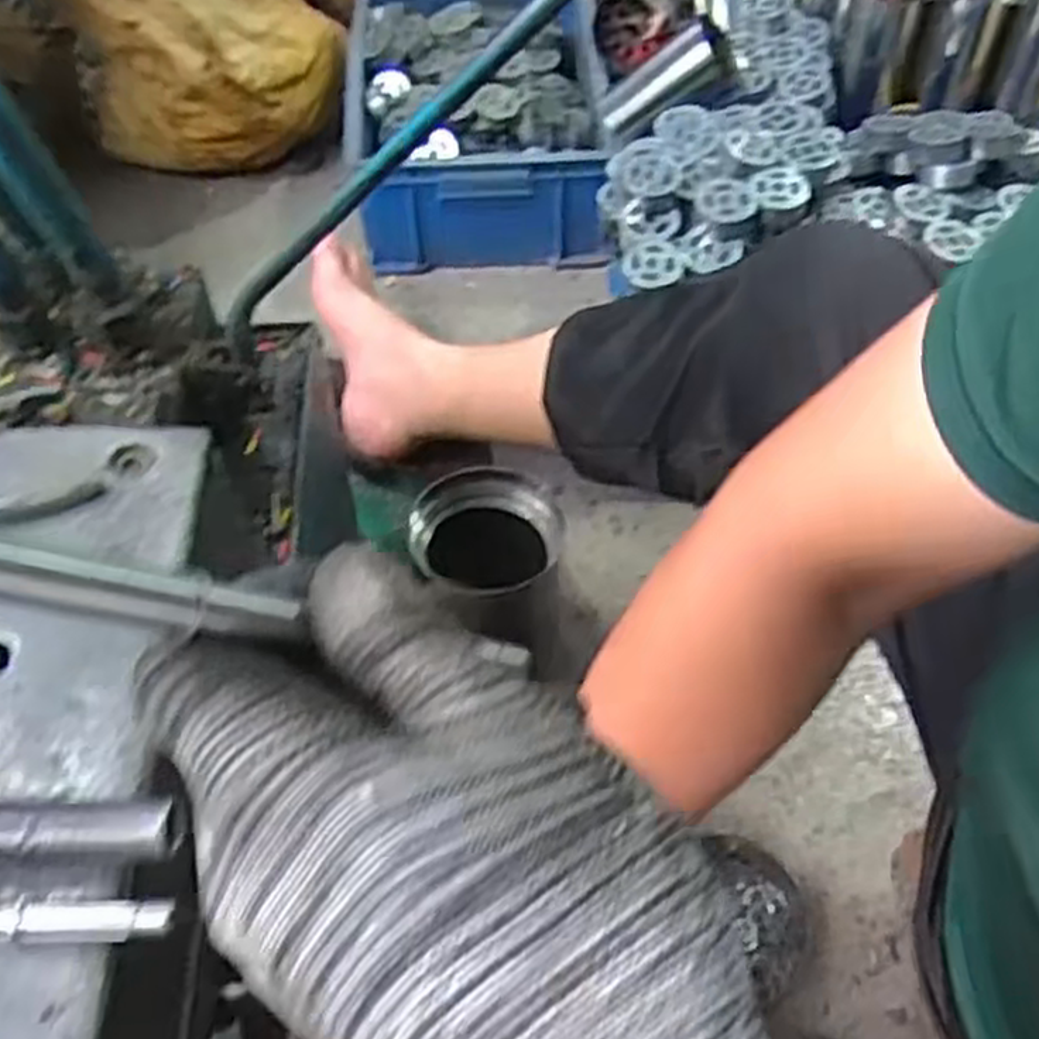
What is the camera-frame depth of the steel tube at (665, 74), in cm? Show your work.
Opposite edges: (602, 134), (725, 37)
True size across the view ≈ 16.9 cm
Size in the image = sqrt((725 - 602)^2 + (134 - 37)^2) = 157 px
Focal length ≈ 1040 px
Distance from the camera = focal length * true size / size in the image = 1040 * 16.9 / 157 = 111.9 cm
